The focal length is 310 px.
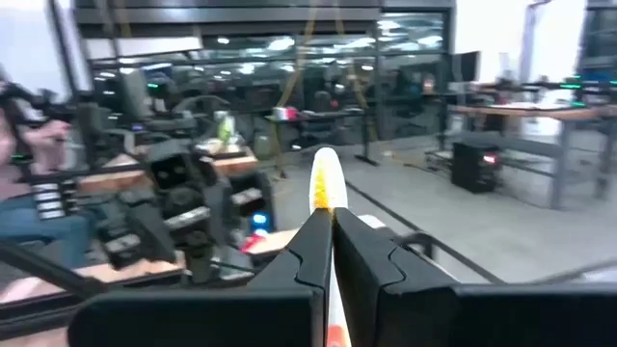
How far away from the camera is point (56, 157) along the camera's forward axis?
5.052 ft

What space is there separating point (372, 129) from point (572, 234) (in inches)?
121.98

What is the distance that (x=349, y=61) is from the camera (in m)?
4.696

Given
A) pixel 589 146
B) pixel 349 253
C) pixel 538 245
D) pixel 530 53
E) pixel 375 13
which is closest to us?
pixel 349 253

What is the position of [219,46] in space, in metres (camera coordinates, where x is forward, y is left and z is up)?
(4.293, 1.199, 1.693)

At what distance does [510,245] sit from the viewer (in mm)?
2109

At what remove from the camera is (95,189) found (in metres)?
1.354

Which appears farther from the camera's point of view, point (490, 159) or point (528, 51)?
point (528, 51)

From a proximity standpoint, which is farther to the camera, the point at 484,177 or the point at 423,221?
the point at 484,177

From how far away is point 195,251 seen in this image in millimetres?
504

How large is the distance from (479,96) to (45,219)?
12.668ft

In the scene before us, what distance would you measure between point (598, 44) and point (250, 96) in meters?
4.196

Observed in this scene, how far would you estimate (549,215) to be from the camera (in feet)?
8.140

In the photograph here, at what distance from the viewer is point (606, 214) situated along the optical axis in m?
2.422

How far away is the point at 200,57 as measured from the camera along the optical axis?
4.267 meters

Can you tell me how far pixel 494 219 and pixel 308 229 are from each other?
9.401 ft

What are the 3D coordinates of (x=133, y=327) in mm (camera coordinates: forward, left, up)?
(35, 19, -18)
